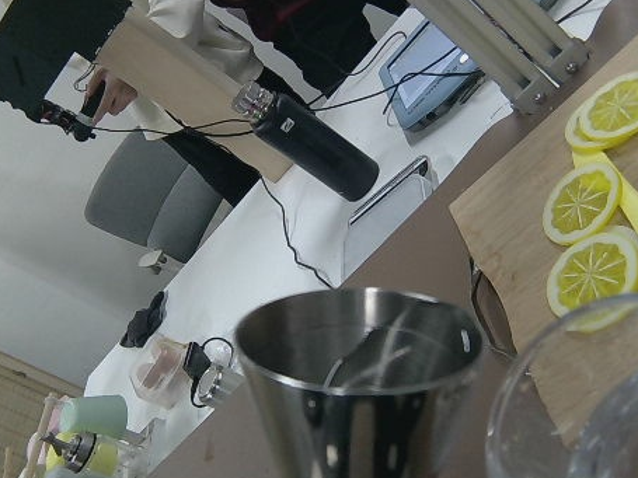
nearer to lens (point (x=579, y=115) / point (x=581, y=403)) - Point (x=581, y=403).
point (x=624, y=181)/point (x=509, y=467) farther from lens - Point (x=624, y=181).
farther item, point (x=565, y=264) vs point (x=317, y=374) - Point (x=565, y=264).
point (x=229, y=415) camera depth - 69 cm.
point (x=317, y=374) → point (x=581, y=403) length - 8 cm.
